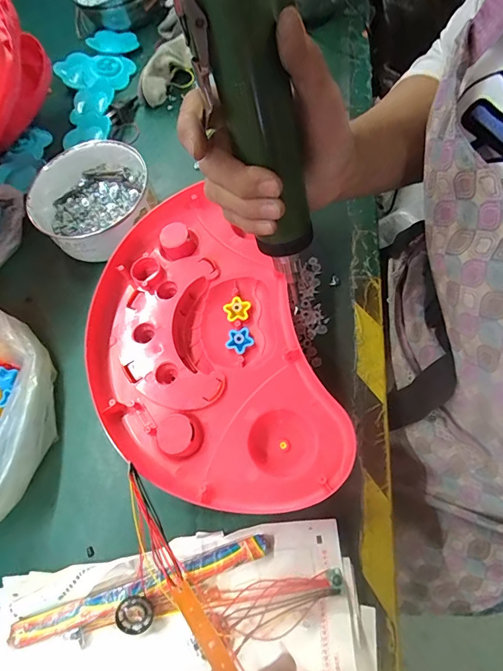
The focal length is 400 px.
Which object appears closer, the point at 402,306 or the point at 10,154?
the point at 402,306

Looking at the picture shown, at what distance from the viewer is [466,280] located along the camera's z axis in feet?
0.777

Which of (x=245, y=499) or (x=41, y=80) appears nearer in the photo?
(x=245, y=499)

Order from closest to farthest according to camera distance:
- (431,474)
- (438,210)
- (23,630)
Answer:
(438,210), (23,630), (431,474)

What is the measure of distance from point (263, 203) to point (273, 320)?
0.150 meters

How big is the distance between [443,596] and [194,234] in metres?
0.432

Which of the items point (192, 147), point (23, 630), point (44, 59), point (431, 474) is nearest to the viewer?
point (192, 147)

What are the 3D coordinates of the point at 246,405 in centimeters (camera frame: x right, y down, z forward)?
(-0.4, 6.1, 34.7)

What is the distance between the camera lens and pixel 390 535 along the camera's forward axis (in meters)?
0.319

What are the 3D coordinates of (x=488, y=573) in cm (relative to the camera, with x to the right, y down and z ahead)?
(21.0, 21.1, 35.2)

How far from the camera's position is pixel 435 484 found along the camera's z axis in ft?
1.201

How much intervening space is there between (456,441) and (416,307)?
0.116 metres

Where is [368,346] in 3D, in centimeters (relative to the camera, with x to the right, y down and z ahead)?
(11.4, 1.1, 38.8)

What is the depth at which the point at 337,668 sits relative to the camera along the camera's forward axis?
0.891 feet

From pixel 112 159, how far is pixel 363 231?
0.322m

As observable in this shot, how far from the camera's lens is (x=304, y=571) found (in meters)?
0.308

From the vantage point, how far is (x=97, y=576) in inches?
12.39

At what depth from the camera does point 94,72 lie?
0.574m

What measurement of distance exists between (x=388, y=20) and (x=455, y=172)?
0.842 meters

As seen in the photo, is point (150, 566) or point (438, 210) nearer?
point (438, 210)

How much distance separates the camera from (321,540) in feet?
1.028

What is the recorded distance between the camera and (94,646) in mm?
306

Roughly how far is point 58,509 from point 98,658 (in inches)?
4.87
